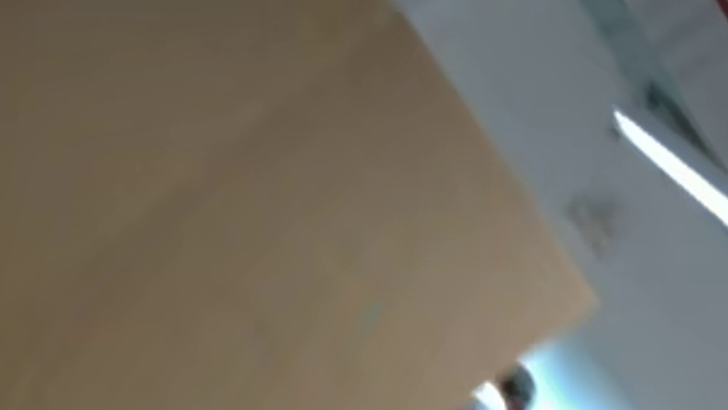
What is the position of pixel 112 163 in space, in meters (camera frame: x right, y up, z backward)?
(-0.260, 0.041, -0.834)

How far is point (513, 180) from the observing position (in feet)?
2.96

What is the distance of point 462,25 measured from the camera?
340.1 centimetres

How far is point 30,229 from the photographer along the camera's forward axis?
2.718 ft

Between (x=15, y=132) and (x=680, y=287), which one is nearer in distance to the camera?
(x=15, y=132)

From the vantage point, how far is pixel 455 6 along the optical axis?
339.3cm

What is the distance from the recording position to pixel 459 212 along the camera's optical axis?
89.6 centimetres

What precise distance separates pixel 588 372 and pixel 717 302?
0.70 metres

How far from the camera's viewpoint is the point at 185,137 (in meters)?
0.84

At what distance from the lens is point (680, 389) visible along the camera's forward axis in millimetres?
3605

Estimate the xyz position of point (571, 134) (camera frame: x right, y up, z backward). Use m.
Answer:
(0.913, 0.302, -3.493)

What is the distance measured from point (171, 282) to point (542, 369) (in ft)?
9.59

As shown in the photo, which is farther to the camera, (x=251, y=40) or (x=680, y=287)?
(x=680, y=287)

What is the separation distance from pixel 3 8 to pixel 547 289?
0.65 metres

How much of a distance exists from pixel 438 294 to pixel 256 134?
0.27 meters

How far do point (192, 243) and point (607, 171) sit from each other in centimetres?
296.1

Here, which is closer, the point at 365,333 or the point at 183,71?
the point at 183,71

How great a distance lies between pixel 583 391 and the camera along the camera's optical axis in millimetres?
3542

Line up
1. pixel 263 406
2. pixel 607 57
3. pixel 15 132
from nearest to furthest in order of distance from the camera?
pixel 15 132 → pixel 263 406 → pixel 607 57

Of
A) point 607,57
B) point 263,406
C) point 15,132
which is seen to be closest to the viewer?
point 15,132

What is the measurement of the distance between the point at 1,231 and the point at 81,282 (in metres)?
0.09

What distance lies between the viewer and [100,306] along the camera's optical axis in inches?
33.36

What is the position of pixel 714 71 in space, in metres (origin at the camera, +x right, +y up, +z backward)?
(1.454, 0.547, -3.296)
